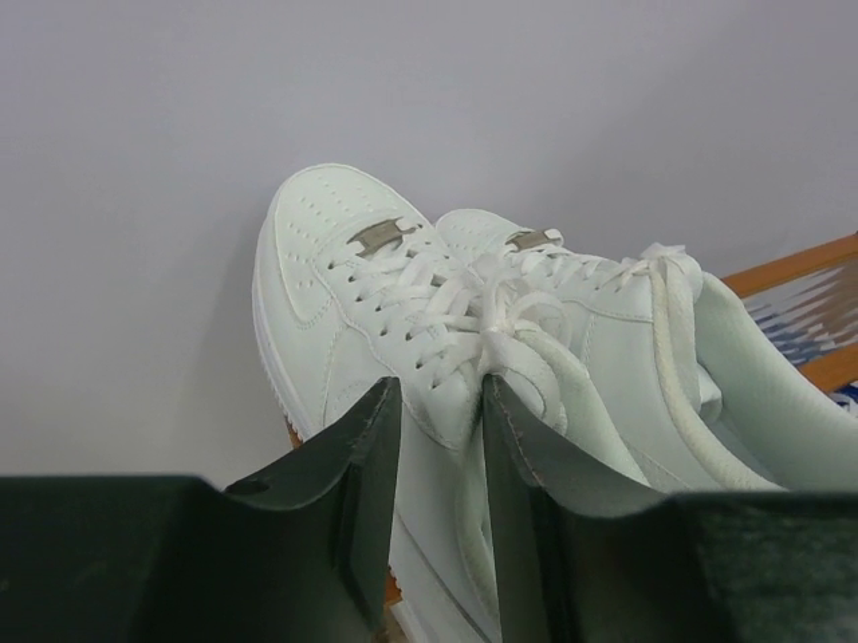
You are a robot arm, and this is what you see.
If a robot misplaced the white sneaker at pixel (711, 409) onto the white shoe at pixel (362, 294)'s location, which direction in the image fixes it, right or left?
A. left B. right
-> B.
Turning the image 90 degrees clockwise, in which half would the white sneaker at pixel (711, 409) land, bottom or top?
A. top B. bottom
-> B.
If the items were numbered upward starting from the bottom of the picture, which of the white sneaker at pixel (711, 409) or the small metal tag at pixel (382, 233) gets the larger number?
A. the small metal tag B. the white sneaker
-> A.
